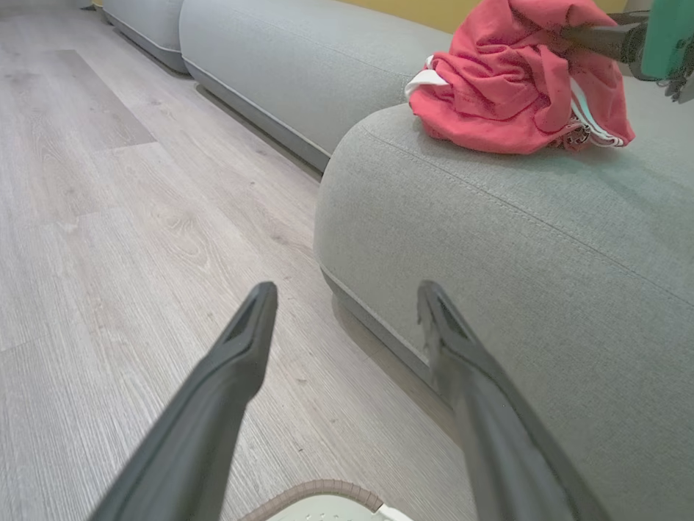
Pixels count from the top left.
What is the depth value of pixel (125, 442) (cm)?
45.0cm.
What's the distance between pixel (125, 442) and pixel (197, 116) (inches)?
43.3in.
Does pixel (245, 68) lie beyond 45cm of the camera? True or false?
True.
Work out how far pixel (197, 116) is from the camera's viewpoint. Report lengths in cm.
123.5cm.
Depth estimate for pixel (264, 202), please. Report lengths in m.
0.889m.
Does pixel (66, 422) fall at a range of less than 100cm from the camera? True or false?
True.
